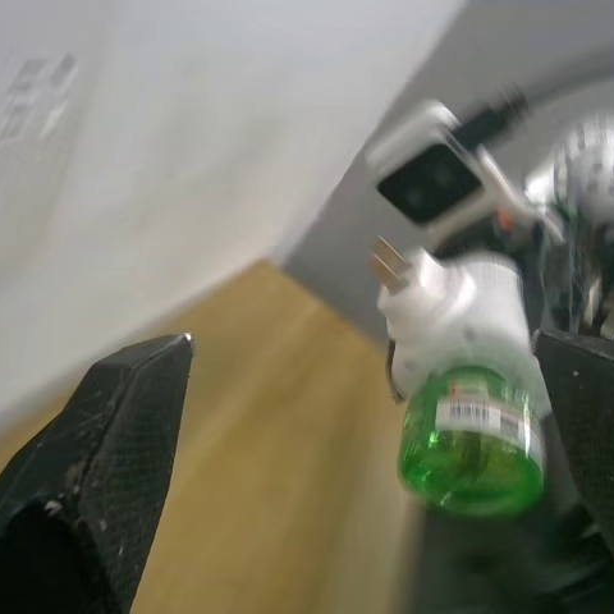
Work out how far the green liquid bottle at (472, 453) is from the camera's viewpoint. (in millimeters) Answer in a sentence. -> The z-distance from the camera to the green liquid bottle at (472, 453) is 151 millimeters.
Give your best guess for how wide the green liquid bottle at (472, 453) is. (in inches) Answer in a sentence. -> To grasp the green liquid bottle at (472, 453), the gripper must open about 1.7 inches.
